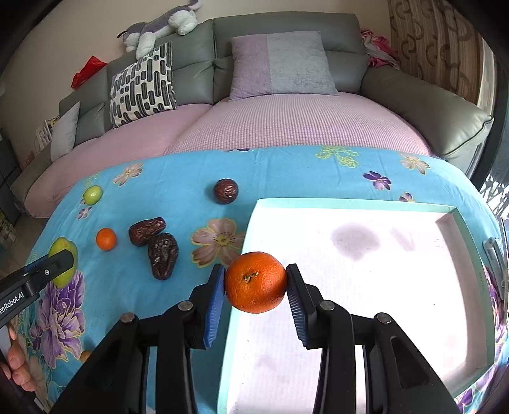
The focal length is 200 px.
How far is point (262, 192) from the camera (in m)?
0.268
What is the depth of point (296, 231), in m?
0.213
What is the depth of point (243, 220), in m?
0.242
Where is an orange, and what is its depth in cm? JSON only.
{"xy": [255, 282], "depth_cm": 10.1}
